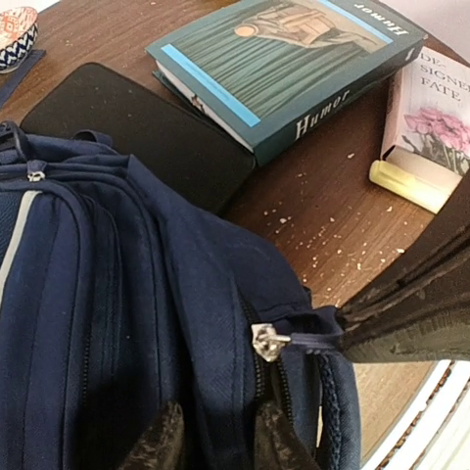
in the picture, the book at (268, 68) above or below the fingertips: Above.
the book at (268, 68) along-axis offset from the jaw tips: 25 cm.
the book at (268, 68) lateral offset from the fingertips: 5 cm to the right.
